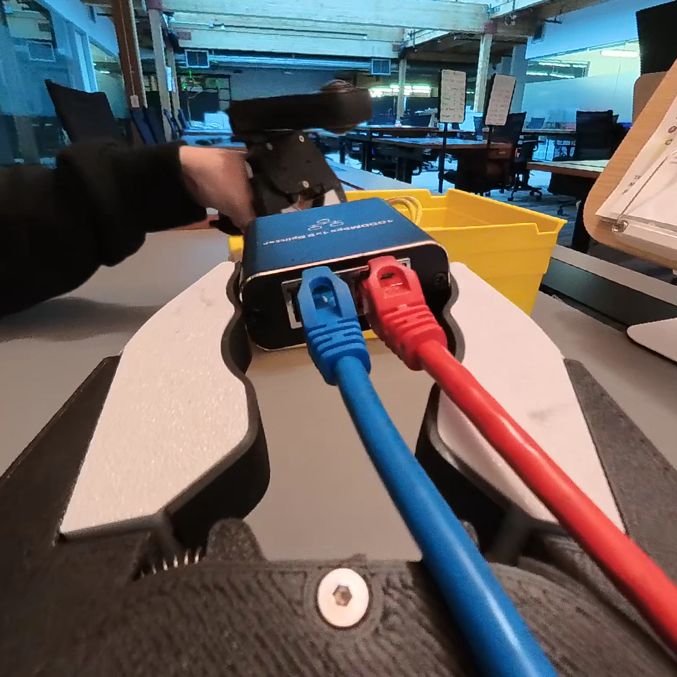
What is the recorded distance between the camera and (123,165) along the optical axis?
1.159ft

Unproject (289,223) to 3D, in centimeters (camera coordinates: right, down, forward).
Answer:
(-1.5, -3.8, 13.5)

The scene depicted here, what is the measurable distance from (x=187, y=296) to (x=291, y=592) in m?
0.075

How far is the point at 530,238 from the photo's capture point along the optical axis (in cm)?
37.7

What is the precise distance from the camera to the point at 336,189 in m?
0.386

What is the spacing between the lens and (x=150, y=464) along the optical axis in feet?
0.235

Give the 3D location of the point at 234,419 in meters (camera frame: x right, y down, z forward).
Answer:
(-0.018, 0.013, 0.079)

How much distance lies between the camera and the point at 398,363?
0.359 meters

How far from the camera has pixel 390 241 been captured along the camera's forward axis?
0.113 metres

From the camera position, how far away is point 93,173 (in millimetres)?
342

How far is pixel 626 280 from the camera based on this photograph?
544mm

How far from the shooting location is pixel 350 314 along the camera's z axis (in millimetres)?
98

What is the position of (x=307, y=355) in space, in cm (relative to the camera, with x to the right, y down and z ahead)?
(-2.6, 1.0, 36.9)
